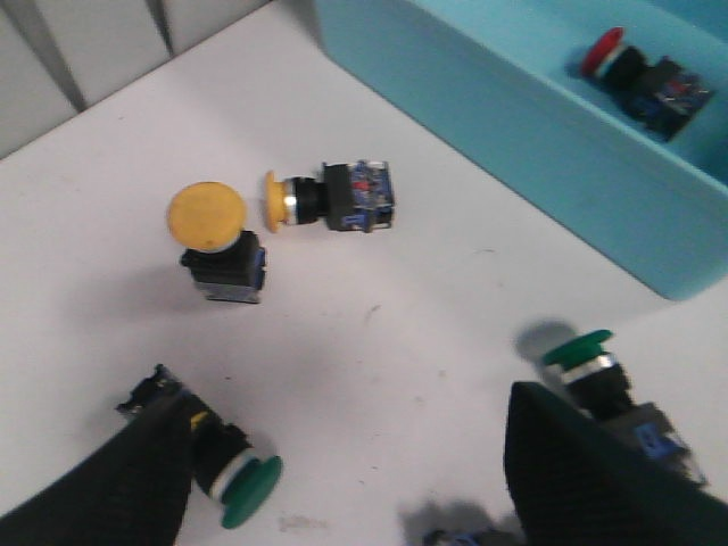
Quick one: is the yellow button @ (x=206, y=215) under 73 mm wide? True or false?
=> True.
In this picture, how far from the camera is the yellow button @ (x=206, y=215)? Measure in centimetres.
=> 26.6 cm.
